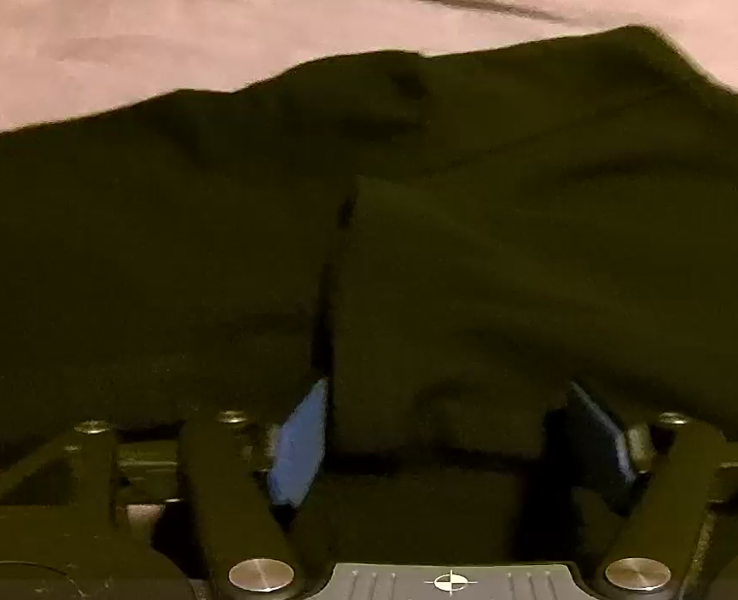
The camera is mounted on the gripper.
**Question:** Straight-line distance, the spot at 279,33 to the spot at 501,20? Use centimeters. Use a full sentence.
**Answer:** The distance separating the spot at 279,33 and the spot at 501,20 is roughly 10.9 centimeters.

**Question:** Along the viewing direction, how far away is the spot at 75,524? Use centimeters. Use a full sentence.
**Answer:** The spot at 75,524 appears at a camera distance of 7.0 centimeters.

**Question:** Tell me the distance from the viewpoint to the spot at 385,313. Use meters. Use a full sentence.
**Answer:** Seen from the camera, the spot at 385,313 lies at a depth of 0.172 meters.

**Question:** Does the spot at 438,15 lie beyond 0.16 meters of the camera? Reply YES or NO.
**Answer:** YES

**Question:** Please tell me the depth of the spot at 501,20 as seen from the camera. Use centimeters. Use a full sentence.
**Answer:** The range from the camera to the spot at 501,20 is 28.3 centimeters.

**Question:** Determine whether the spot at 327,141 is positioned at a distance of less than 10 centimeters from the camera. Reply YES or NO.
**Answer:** NO

